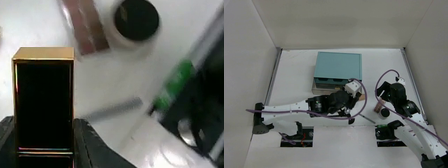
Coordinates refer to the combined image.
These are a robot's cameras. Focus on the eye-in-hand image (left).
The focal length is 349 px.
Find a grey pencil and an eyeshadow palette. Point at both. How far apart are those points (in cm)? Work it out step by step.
Grey pencil: at (112, 109), depth ~ 42.6 cm
Eyeshadow palette: at (79, 10), depth ~ 45.6 cm
Offset in the image plane ~ 13.4 cm
Depth offset = 45.6 - 42.6 = 3.0 cm
Distance = sqrt(offset in the image plane**2 + depth offset**2) = sqrt(13.4**2 + 3.0**2) = 13.7 cm
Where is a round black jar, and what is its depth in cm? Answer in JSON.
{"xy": [136, 19], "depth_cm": 44.1}
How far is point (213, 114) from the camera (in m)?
0.43
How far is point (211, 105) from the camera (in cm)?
43.5
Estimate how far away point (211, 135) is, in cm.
43.0
